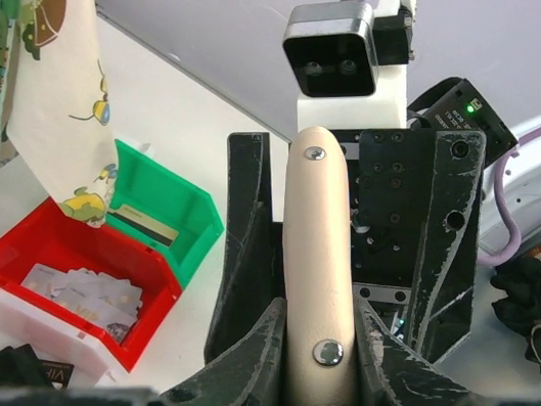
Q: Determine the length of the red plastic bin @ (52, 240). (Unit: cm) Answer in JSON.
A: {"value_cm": 18.1}
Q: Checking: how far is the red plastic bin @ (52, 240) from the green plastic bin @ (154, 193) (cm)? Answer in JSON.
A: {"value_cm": 14.0}
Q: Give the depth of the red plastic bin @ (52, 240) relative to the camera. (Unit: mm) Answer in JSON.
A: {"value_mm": 530}
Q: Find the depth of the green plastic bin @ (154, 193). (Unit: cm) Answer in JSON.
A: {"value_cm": 61.0}
